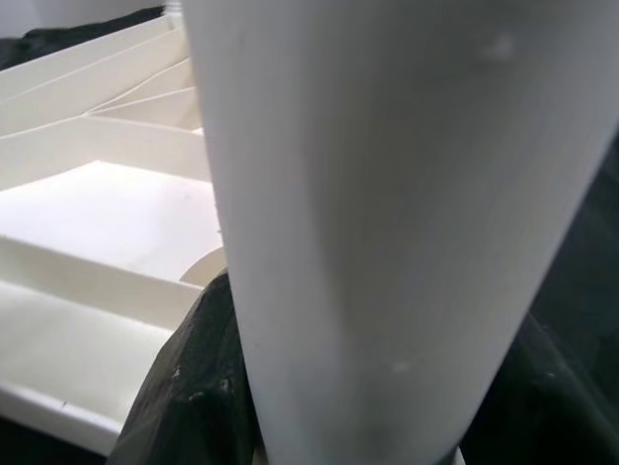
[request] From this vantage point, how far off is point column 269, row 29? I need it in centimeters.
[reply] 4.2 cm
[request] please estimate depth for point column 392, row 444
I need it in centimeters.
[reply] 5.7 cm
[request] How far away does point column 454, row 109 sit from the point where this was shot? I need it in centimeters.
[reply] 4.2 cm
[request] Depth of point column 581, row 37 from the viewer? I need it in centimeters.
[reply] 3.9 cm
